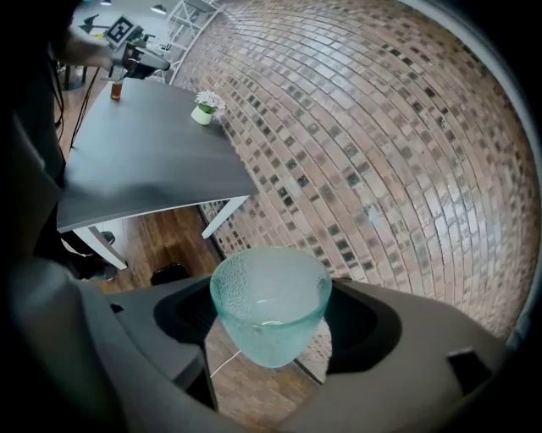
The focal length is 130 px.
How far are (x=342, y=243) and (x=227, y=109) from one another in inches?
42.85

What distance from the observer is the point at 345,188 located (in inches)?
18.67

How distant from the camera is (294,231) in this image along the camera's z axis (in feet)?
2.10

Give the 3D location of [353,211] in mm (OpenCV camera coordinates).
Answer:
(336, -9, 472)

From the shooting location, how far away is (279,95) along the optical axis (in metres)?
0.52

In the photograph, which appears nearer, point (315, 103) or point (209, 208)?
point (315, 103)

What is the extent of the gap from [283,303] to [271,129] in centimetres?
71.0

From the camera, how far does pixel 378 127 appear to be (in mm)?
348

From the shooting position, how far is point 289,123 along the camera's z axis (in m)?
0.54

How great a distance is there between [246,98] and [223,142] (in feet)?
1.03

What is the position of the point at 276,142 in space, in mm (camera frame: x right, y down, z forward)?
(24, -356, 593)

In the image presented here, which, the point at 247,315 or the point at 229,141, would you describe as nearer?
the point at 247,315

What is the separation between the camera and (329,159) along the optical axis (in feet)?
1.58

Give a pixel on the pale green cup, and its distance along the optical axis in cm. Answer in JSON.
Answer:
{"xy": [268, 318], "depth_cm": 10.0}

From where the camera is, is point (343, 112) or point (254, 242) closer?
point (343, 112)

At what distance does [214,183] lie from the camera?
0.51m

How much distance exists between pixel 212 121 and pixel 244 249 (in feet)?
3.12

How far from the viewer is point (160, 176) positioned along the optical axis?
0.34m
